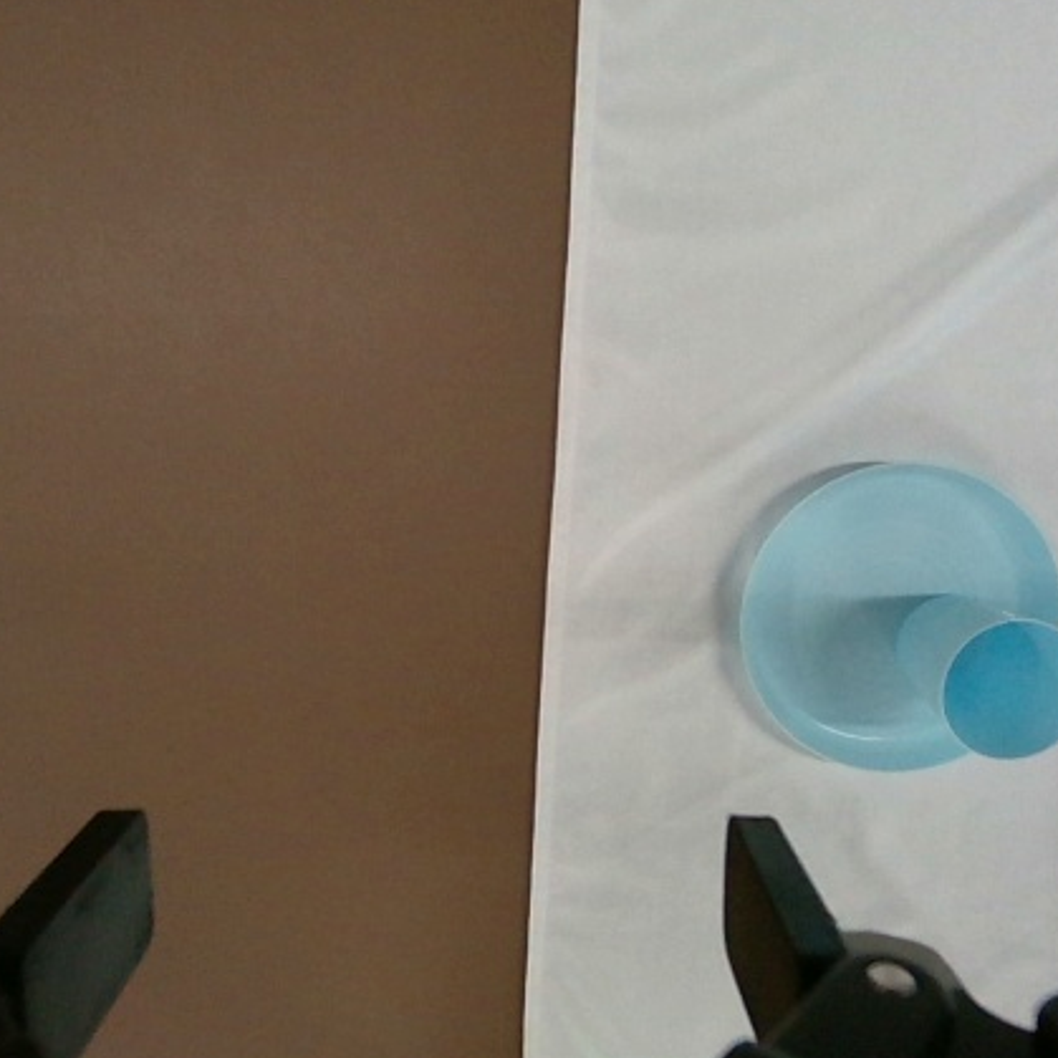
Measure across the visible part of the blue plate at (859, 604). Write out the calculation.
True size ≈ 18.5 cm
Edge pixels: (796, 739), (983, 482)
Size in the image = √((983 - 796)² + (739 - 482)²) = 318 px
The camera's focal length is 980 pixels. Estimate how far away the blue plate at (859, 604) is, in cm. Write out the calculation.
Depth = focal length · true size / size in the image = 980 · 18.5 / 318 = 57.0 cm
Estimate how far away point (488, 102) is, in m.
0.541
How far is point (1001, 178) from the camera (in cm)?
53.9
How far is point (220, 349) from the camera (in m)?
0.566
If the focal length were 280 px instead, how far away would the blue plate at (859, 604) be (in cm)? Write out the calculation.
Depth = focal length · true size / size in the image = 280 · 18.5 / 318 = 16.3 cm
